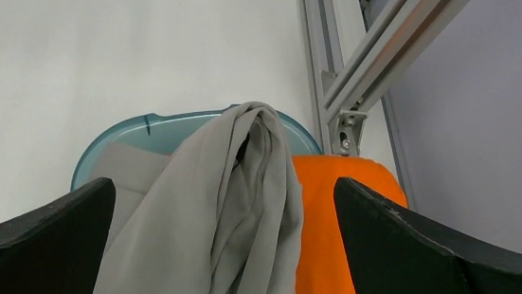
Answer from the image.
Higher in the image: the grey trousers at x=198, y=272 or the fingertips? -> the fingertips
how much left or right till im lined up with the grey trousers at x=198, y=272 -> left 1.7 cm
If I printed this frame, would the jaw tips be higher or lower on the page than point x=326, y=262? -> higher
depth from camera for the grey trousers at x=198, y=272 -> 22.5 cm
